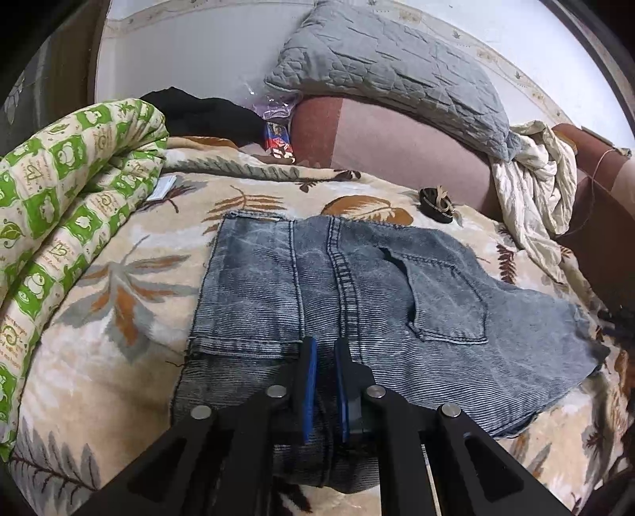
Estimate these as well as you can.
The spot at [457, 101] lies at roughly 37.5 cm from the camera.
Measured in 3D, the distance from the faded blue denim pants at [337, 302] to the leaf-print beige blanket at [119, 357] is 16.1 cm.
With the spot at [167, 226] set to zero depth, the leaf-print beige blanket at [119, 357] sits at -11.4 cm.
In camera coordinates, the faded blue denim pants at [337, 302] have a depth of 15.6 cm.
